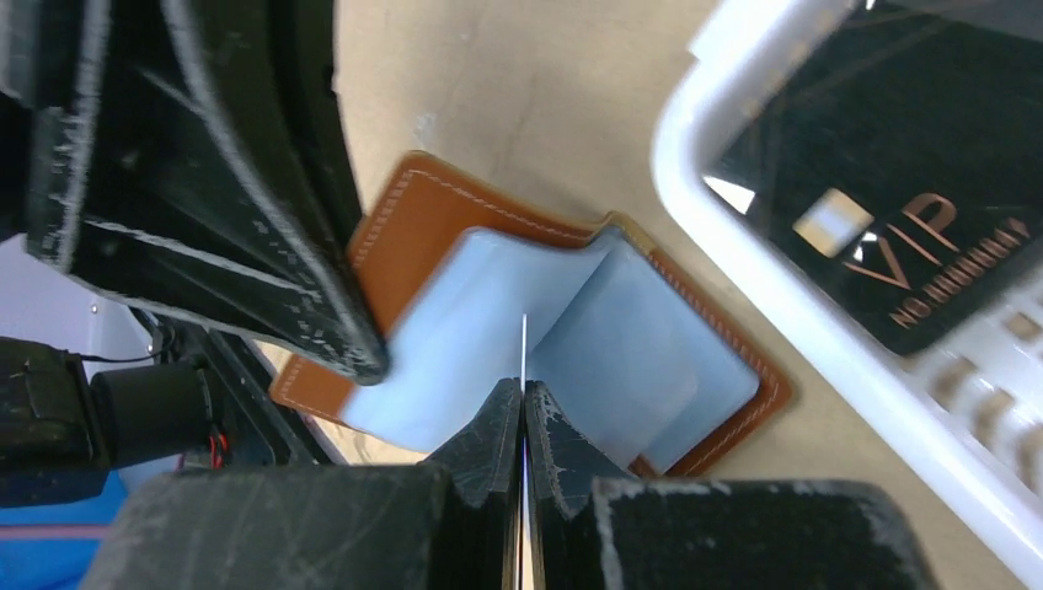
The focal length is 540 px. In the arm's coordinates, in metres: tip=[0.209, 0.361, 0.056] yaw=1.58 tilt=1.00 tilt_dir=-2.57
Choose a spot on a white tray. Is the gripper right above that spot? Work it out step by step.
White tray: at (752, 277)
Going straight down, the gripper lands at: (596, 380)
Offset right in the picture ≈ 0.059 m
Offset up in the picture ≈ 0.032 m
Picture right, in the arm's axes = (cos(yaw), sin(yaw)) = (cos(1.58), sin(1.58)) = (-0.009, 1.000)
Picture up, in the arm's axes = (-sin(yaw), cos(yaw)) = (-1.000, -0.009)
Move = offset right × picture right + offset up × picture up = 0.059 × (-0.009, 1.000) + 0.032 × (-1.000, -0.009) = (-0.033, 0.059) m
New position = tip + move = (0.209, 0.361) + (-0.033, 0.059) = (0.176, 0.420) m
Length of the move = √((-0.033)² + 0.059²) = 0.068 m
Lined up (within 0.02 m)? 0.068 ≥ 0.02, so no
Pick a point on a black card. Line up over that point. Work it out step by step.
Black card: at (861, 161)
Going straight down, the gripper lands at: (596, 380)
Offset right in the picture ≈ 0.079 m
Offset up in the picture ≈ 0.054 m
Picture right, in the arm's axes = (cos(yaw), sin(yaw)) = (cos(1.58), sin(1.58)) = (-0.009, 1.000)
Picture up, in the arm's axes = (-sin(yaw), cos(yaw)) = (-1.000, -0.009)
Move = offset right × picture right + offset up × picture up = 0.079 × (-0.009, 1.000) + 0.054 × (-1.000, -0.009) = (-0.055, 0.079) m
New position = tip + move = (0.209, 0.361) + (-0.055, 0.079) = (0.154, 0.440) m
Length of the move = √((-0.055)² + 0.079²) = 0.096 m
Lined up before moving (within 0.02 m)? 0.096 ≥ 0.02, so no
